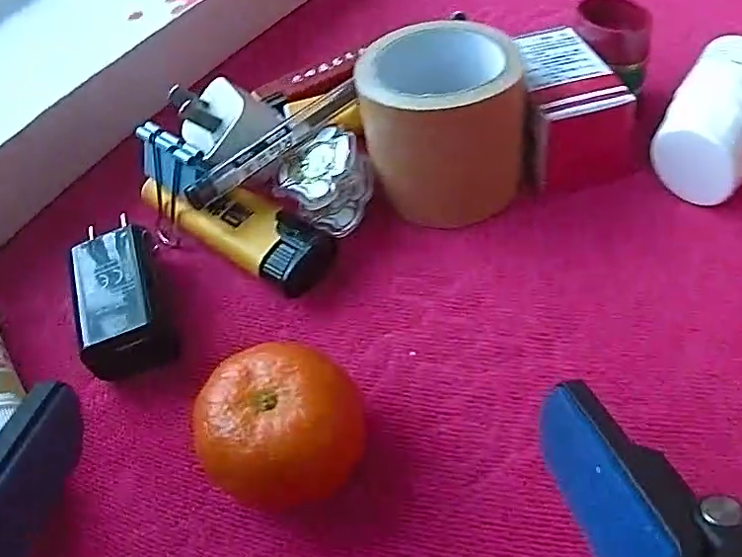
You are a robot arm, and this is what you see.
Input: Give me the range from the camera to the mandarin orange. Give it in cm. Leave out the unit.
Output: 13
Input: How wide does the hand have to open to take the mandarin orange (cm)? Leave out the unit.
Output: 4
